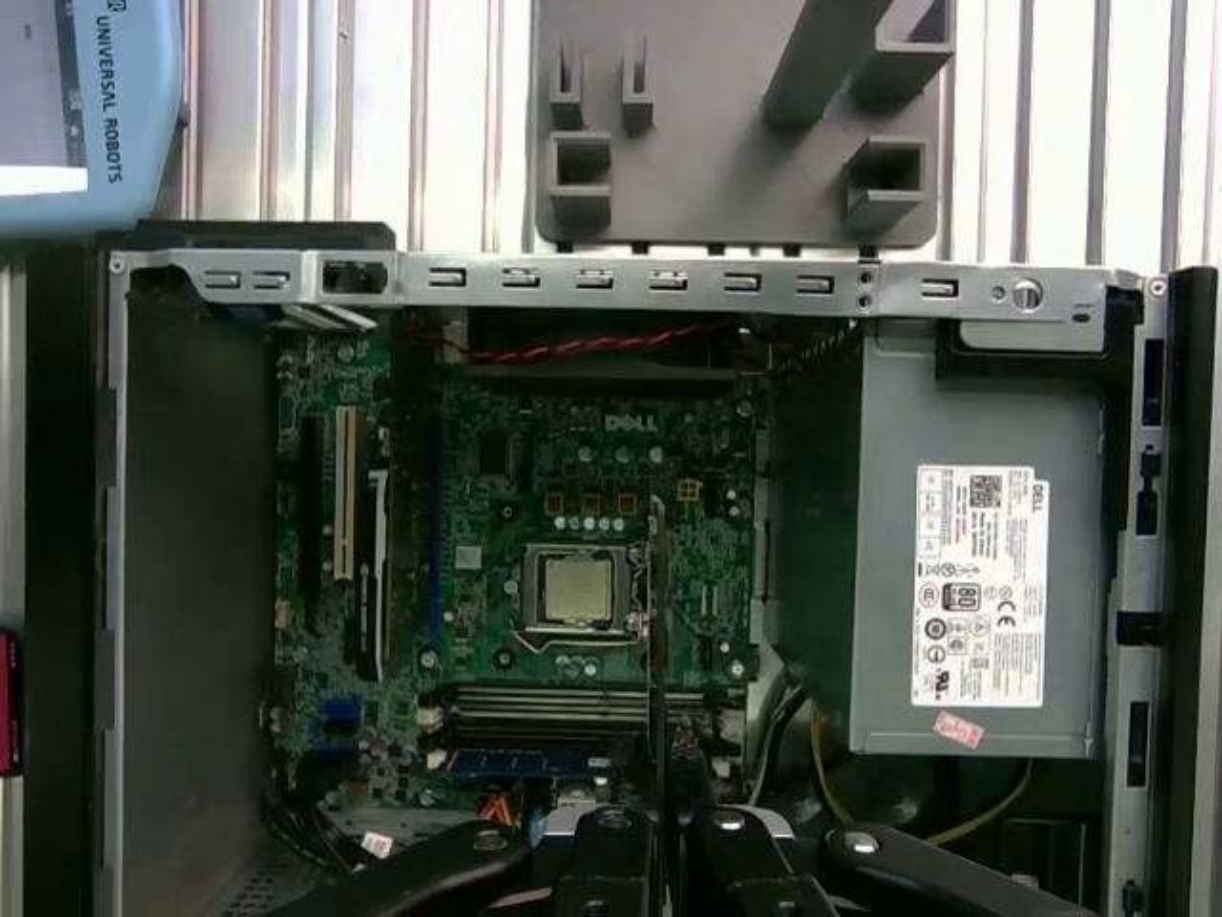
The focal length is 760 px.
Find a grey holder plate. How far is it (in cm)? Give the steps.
Pixel: (701, 123)
Edge pixels: (535, 123), (938, 123)
Apparent span = 938 − 535 = 403 px
True span ≈ 20.8 cm
Depth = focal length × true span ÷ apparent span = 760 × 20.8 ÷ 403 = 39.2 cm
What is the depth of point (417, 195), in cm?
39.5
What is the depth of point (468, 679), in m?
0.386
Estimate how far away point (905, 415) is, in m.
0.240
